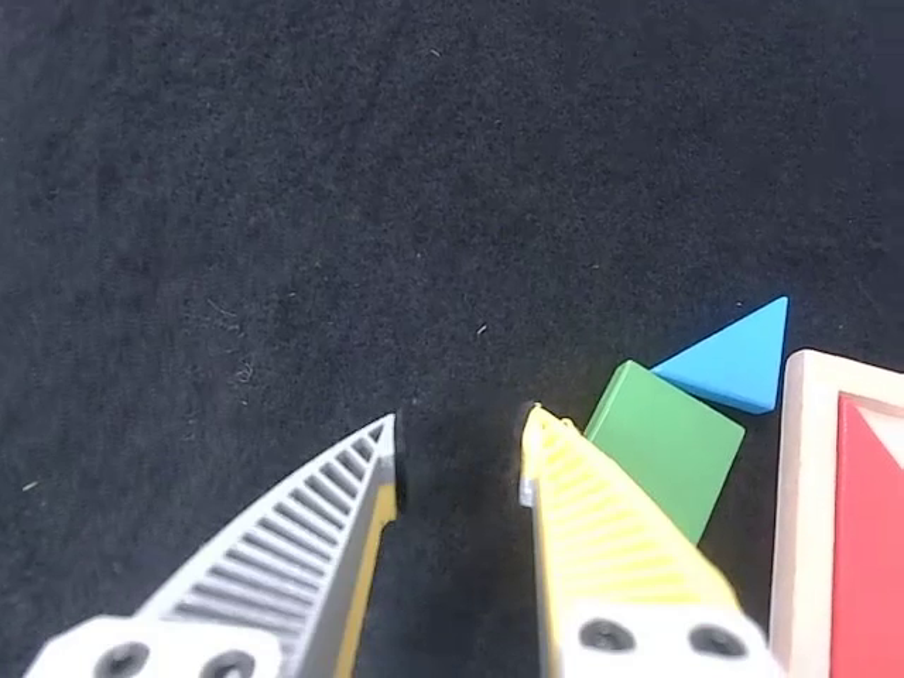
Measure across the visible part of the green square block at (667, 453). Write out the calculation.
True size ≈ 3.5 cm
Edge pixels: (595, 410), (721, 486)
Size in pixels = √((721 - 595)² + (486 - 410)²) = 147 px
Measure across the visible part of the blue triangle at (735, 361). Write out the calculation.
True size ≈ 2.3 cm
Edge pixels: (719, 332), (763, 411)
Size in pixels = √((763 - 719)² + (411 - 332)²) = 90 px
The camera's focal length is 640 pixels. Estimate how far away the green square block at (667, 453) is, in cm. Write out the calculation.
Distance = focal length · true size / size in pixels = 640 · 3.5 / 147 = 15.2 cm
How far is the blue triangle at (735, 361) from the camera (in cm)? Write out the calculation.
Distance = focal length · true size / size in pixels = 640 · 2.3 / 90 = 16.4 cm
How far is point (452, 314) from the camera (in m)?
0.174
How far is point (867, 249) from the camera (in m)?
0.196
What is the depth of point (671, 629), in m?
0.076
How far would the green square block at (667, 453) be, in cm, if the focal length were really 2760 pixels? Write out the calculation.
Distance = focal length · true size / size in pixels = 2760 · 3.5 / 147 = 65.7 cm
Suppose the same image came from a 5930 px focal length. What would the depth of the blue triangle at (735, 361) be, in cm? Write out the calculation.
Distance = focal length · true size / size in pixels = 5930 · 2.3 / 90 = 151.5 cm
